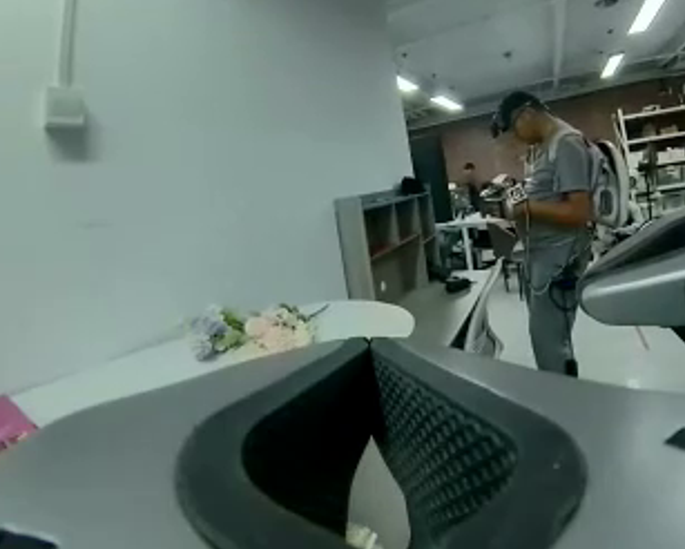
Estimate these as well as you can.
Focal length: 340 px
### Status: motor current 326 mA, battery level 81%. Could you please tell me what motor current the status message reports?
The reported motor current is 326 mA.

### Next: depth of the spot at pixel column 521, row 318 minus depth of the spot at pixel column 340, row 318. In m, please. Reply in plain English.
The range offset of the spot at pixel column 521, row 318 beyond the spot at pixel column 340, row 318 is 2.1 m.

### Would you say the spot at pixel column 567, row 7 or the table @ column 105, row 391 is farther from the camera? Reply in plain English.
For the spot at pixel column 567, row 7 versus the table @ column 105, row 391, the deeper object is the spot at pixel column 567, row 7.

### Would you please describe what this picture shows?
A gripper is seen up close in an indoor workspace, with flowers on a white surface by a pale wall and a person in grey clothing and a dark cap standing in the background near some shelves.

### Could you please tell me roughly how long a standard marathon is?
About 42.2 kilometres

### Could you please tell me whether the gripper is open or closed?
The gripper is closed, with its fingertips touching.

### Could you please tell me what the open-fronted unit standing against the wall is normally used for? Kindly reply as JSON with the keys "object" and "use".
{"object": "shelf unit", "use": "storing and organising items"}

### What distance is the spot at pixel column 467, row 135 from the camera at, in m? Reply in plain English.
Along the camera's viewing axis, the spot at pixel column 467, row 135 is 4.4 m out.

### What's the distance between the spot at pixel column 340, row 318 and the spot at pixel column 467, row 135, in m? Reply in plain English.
Going straight from the spot at pixel column 340, row 318 to the spot at pixel column 467, row 135 covers 4.5 m.

